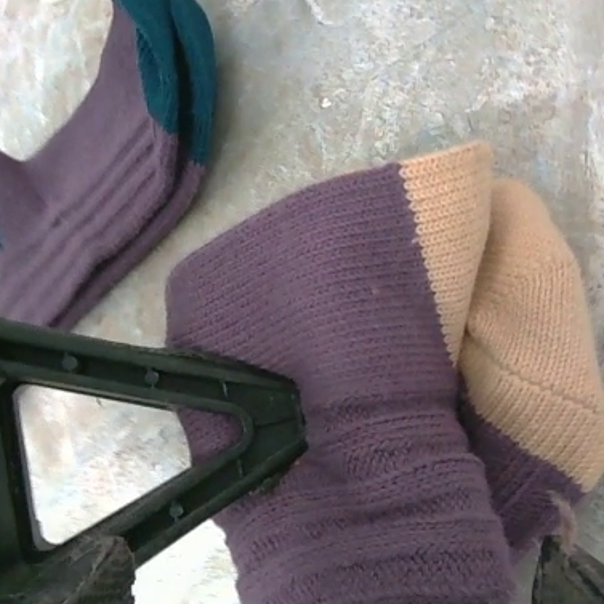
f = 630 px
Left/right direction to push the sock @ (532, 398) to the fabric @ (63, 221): left.
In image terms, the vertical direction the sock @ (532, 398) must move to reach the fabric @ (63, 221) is up.
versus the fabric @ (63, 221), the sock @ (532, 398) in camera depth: closer
